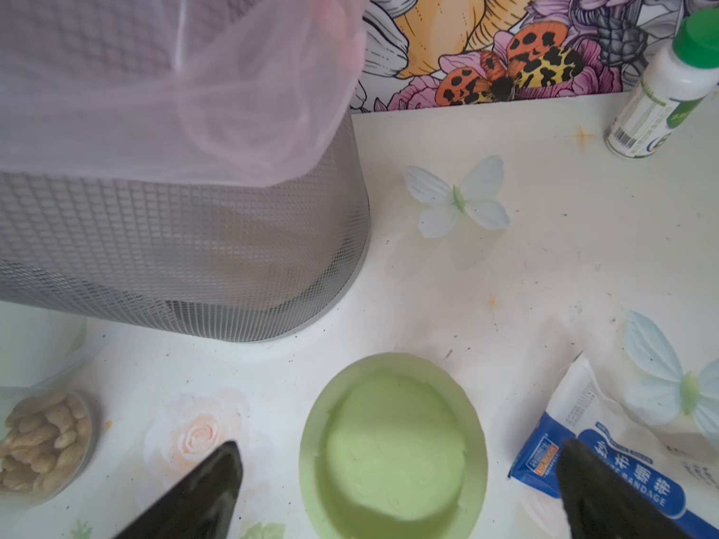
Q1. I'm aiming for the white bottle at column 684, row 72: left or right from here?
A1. right

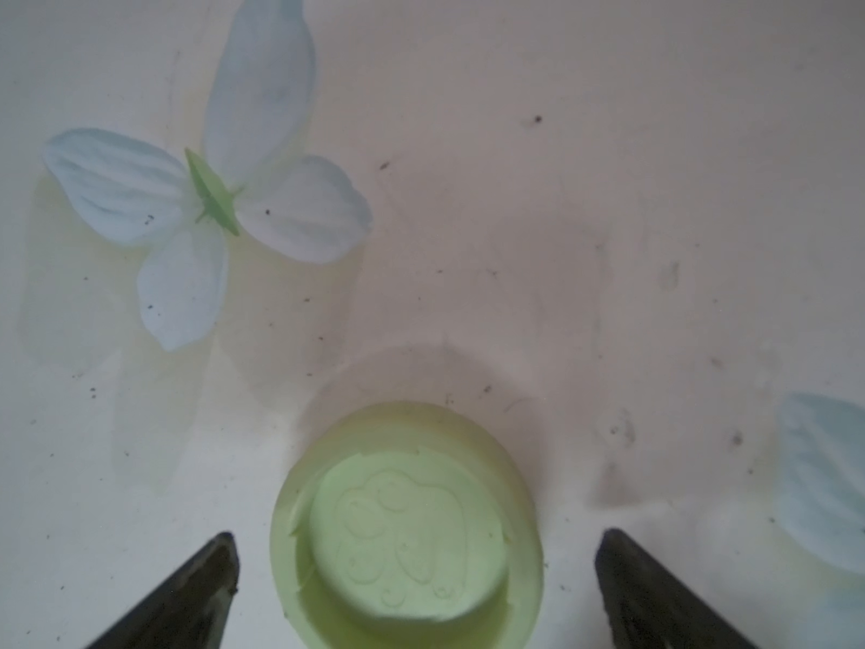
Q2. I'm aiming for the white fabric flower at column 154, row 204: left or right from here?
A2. left

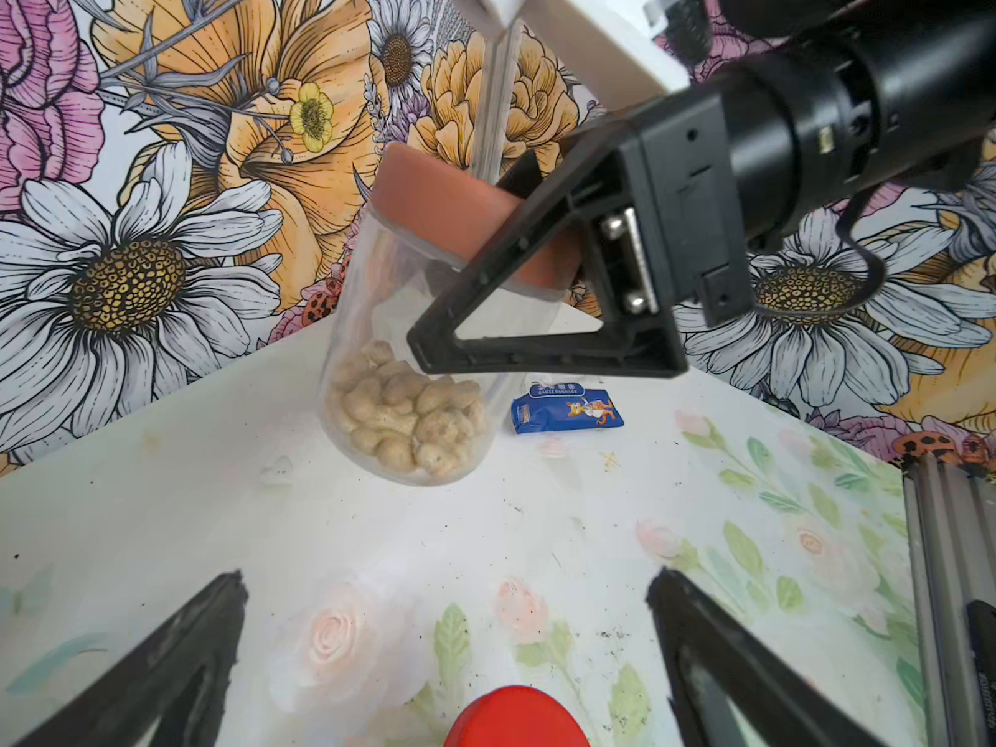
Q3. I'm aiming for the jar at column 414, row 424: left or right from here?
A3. left

